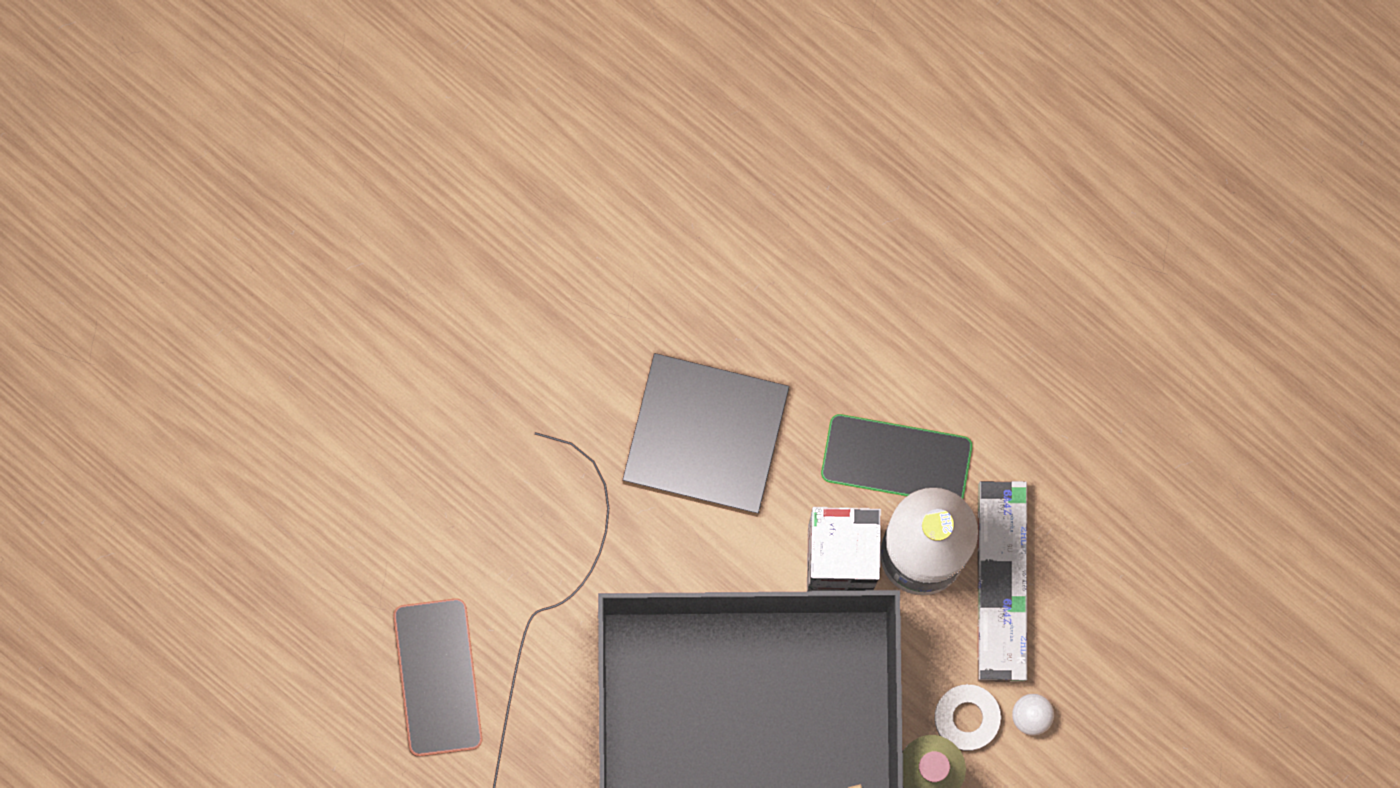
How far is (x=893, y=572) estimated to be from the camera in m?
5.225

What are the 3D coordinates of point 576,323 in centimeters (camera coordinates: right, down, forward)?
(-12.9, -7.4, 534.7)

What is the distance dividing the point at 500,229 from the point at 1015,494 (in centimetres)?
60.5

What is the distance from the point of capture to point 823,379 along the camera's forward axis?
210.28 inches

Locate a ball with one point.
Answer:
(1033,714)

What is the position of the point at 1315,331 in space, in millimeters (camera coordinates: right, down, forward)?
(643, -65, 5350)

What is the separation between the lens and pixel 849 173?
17.610 ft

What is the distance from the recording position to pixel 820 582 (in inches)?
204.04

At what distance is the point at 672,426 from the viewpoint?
5293 mm

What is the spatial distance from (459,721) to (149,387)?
0.476 meters

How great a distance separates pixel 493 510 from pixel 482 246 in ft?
0.910

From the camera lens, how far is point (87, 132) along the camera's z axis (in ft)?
17.613

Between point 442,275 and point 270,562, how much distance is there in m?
0.349

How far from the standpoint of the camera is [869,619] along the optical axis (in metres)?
5.308

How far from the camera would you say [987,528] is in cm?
528.7
